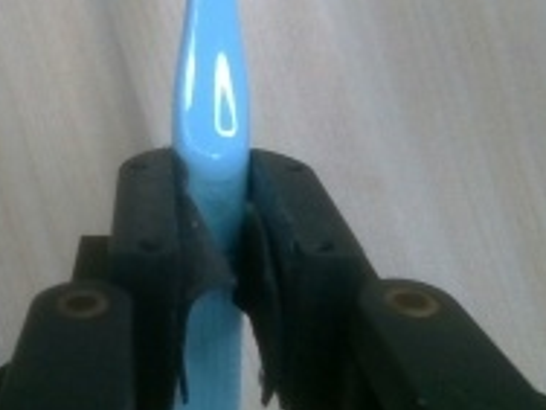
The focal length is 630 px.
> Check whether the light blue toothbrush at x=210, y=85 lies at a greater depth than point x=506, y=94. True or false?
False
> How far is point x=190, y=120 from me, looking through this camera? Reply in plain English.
Maybe 3in.
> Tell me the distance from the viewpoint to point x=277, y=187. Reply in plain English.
It's about 3in away.
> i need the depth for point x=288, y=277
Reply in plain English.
The depth is 3in.
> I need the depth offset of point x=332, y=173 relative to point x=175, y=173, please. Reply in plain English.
Roughly 3in farther from the camera.
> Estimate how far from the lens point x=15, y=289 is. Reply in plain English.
Estimated at 6in.
